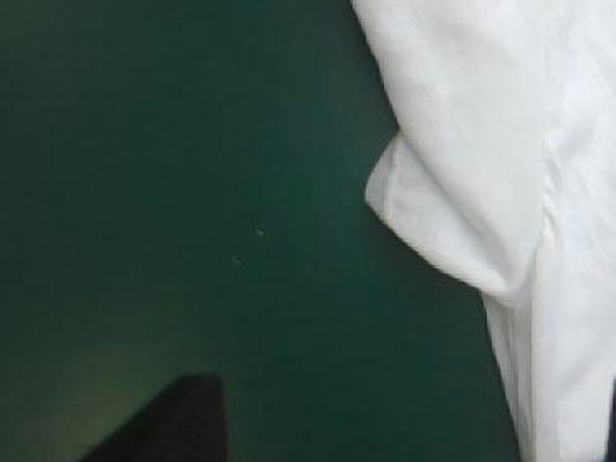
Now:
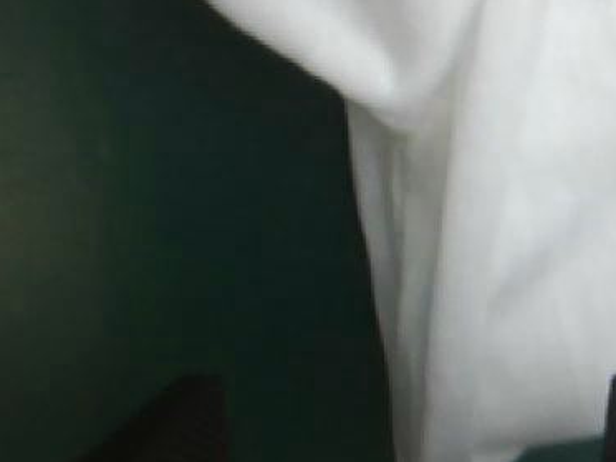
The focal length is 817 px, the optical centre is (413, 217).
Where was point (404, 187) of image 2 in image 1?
[514, 334]
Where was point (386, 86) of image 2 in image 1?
[501, 287]
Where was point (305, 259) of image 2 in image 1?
[471, 376]
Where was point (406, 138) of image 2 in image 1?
[512, 310]
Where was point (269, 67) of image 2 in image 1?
[448, 288]
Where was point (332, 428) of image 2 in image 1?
out of view
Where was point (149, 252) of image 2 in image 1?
[400, 378]
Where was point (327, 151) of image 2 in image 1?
[477, 323]
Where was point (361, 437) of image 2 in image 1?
out of view
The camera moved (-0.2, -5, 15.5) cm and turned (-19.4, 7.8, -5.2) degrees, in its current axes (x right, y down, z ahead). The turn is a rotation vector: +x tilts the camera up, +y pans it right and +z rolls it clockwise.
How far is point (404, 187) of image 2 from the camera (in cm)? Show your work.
Match in image 1: (514, 334)
Lens distortion: small
Corrected for the turn = (514, 334) rotated by (19.4, -7.8, 5.2) degrees = (403, 58)
Shift in y = 58 − 187 = -129 px
Pixels from centre = 58 − 217 = -159 px
Depth = (focal length × move down − pixels from centre × move ahead) ÷ shift = (817 × (-5) − (-159) × 15.5) ÷ (-129) = (-4085 − (-2464.5)) ÷ (-129) = -1620.5 ÷ (-129) = 12.6 cm
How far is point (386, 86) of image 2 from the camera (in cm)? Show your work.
Match in image 1: (501, 287)
Lens distortion: small
Corrected for the turn = (501, 287) rotated by (19.4, -7.8, 5.2) degrees = (395, 9)
Shift in y = 9 − 86 = -77 px
Pixels from centre = 9 − 217 = -208 px
Depth = (focal length × move down − pixels from centre × move ahead) ÷ shift = (817 × (-5) − (-208) × 15.5) ÷ (-77) = (-4085 − (-3224)) ÷ (-77) = -861 ÷ (-77) = 11.2 cm
